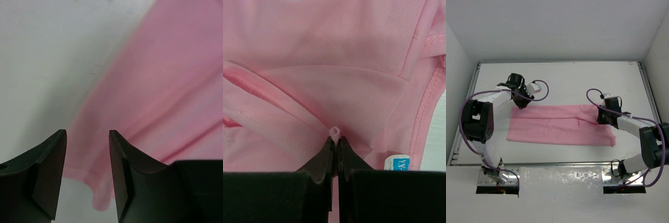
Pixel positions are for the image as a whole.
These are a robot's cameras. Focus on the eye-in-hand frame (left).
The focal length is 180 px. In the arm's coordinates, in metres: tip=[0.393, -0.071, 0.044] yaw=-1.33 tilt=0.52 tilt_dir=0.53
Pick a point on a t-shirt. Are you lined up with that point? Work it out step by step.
T-shirt: at (176, 93)
Where the gripper would land: (94, 115)
Offset right in the picture ~ 0.076 m
Offset up in the picture ~ 0.027 m
Picture right, in the arm's axes = (cos(yaw), sin(yaw)) = (cos(-1.33), sin(-1.33)) = (0.238, -0.971)
Picture up, in the arm's axes = (-sin(yaw), cos(yaw)) = (0.971, 0.238)
Move = offset right * picture right + offset up * picture up = 0.076 * (0.238, -0.971) + 0.027 * (0.971, 0.238) = (0.044, -0.067) m
New position = tip + move = (0.393, -0.071) + (0.044, -0.067) = (0.437, -0.138) m
Length of the move = sqrt(0.044**2 + (-0.067)**2) = 0.080 m
Lined up (within 0.02 m)? 0.080 >= 0.02, so no
